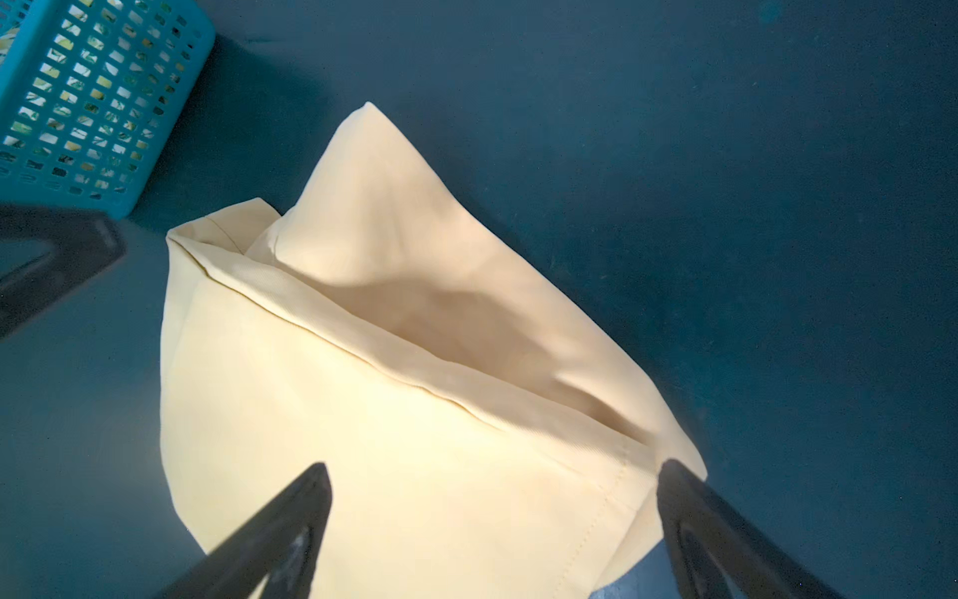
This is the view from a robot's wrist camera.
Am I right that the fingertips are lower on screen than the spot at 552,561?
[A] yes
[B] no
[B] no
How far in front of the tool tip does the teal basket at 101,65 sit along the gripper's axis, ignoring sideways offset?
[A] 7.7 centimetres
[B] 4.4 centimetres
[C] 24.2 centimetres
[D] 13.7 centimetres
[C] 24.2 centimetres
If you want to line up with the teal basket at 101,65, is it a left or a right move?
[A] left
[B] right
[A] left
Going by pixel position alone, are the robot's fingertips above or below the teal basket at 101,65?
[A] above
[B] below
[B] below
